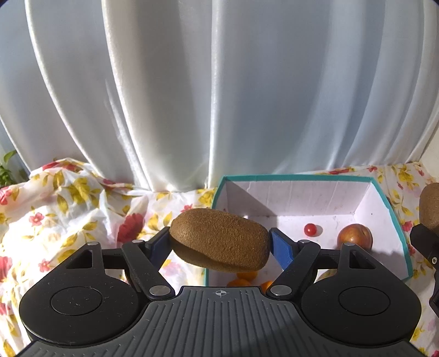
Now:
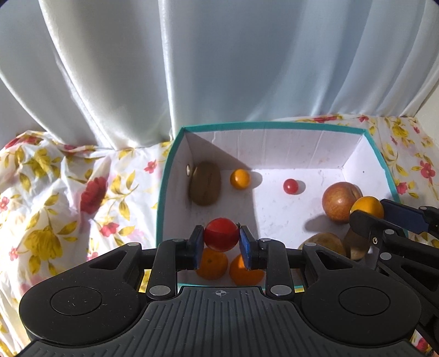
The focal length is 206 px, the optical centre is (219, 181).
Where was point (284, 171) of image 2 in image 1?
[304, 218]
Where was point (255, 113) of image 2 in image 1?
[280, 168]
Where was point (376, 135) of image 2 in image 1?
[384, 182]
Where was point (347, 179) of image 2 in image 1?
[358, 221]
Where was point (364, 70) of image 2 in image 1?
[372, 125]
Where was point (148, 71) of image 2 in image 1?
[195, 125]
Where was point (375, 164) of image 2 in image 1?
[381, 205]
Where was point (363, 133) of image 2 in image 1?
[371, 180]
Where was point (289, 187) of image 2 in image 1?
[309, 230]
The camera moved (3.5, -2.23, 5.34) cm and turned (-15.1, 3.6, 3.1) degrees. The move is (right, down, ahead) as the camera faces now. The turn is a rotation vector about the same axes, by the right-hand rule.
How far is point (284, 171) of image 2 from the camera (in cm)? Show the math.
In image 1: (304, 218)
Lens distortion: too large to triangulate
Depth ≈ 34.9 cm
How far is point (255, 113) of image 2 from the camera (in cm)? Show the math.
In image 1: (280, 168)
Lens distortion: small
Corrected for the turn = (280, 168) rotated by (15.1, -3.6, -3.1) degrees = (267, 109)
Parallax in x = 267 - 255 = 12 px
Pixels from centre = 267 - 219 = 48 px
Depth = (focal length · move right - pixels from centre · move ahead) / parallax = (206 · 3.5 - 48 · 5.34) / 12 = (721 - 256.32) / 12 = 464.68 / 12 = 38.7 cm
